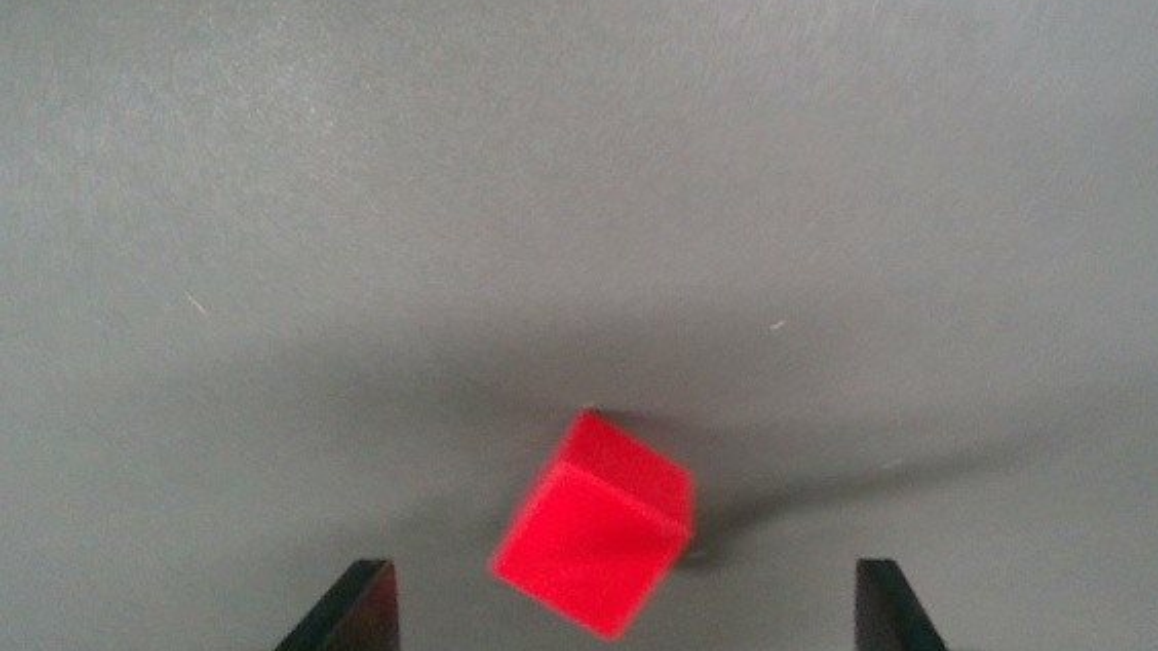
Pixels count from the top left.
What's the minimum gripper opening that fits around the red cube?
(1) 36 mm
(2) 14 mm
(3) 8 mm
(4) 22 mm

(1)

